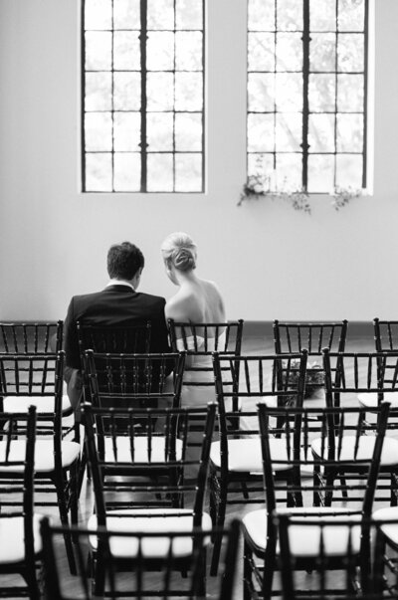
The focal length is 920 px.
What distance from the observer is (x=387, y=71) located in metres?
10.9

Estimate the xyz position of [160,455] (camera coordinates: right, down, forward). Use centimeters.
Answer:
(-15, 62, 363)

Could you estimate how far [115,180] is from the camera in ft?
36.6

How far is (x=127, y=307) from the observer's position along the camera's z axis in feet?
15.1

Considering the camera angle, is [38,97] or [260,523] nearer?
[260,523]

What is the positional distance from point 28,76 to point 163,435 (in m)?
7.92

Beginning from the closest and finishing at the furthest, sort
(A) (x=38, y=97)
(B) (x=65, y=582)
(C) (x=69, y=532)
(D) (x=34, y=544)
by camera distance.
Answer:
(C) (x=69, y=532), (D) (x=34, y=544), (B) (x=65, y=582), (A) (x=38, y=97)

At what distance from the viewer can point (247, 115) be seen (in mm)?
10984

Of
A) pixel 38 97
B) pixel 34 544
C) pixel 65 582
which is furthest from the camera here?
pixel 38 97

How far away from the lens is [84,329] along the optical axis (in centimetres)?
450

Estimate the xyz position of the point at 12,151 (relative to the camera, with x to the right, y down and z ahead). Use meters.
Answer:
(-2.20, -1.75, 10.81)

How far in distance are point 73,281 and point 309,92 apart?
3.68 m

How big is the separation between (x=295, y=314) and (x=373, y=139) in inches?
90.1

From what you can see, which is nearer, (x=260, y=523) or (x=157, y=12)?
(x=260, y=523)

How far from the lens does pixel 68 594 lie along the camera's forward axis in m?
3.32

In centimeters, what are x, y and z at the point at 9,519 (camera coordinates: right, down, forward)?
(-62, 72, 299)

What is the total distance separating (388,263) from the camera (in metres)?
11.1

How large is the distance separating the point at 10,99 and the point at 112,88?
1.24 m

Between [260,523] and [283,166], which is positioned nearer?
[260,523]

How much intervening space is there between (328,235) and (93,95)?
3.32 m

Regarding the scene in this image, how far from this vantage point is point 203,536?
1857mm

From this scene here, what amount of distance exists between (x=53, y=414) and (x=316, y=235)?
7.38m

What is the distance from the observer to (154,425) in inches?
181
